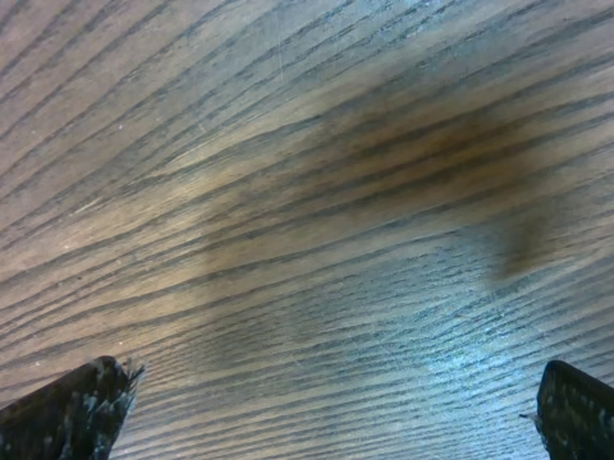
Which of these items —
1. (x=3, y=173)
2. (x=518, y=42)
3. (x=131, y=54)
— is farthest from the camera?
(x=3, y=173)

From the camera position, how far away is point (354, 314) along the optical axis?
0.131m

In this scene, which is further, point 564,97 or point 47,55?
point 47,55

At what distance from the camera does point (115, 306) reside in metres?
0.152

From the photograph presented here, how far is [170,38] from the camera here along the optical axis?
0.117 meters

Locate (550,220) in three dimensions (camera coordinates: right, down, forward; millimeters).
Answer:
(67, -3, 108)

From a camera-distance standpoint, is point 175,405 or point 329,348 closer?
point 329,348

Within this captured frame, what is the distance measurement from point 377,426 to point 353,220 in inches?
2.97

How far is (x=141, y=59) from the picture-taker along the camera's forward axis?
121 millimetres

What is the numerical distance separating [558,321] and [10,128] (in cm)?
17.9

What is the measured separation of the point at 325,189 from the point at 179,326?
0.239 ft

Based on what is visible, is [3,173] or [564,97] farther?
[3,173]

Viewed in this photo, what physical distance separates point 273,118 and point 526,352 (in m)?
0.103

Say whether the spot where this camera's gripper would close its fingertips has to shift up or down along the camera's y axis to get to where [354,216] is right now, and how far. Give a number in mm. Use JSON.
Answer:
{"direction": "up", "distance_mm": 38}

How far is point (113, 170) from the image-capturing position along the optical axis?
13.4 centimetres

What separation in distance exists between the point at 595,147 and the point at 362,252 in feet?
0.222

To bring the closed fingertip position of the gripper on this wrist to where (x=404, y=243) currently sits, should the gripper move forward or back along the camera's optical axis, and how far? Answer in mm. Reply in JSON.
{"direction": "forward", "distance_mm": 25}

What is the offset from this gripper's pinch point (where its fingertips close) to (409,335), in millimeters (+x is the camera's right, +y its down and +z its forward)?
(25, -1, 34)

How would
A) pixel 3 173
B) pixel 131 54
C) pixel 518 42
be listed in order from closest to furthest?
pixel 518 42
pixel 131 54
pixel 3 173

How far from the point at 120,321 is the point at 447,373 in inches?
4.52

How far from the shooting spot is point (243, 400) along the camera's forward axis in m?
0.153

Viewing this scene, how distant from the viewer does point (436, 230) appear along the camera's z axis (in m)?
0.116

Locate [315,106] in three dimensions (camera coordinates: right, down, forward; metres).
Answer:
(0.003, -0.034, 0.113)

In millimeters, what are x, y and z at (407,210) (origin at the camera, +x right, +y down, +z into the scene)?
(29, -6, 116)

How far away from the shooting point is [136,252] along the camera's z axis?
0.142m

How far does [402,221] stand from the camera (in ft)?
0.386

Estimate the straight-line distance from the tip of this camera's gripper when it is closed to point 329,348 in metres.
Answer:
0.043
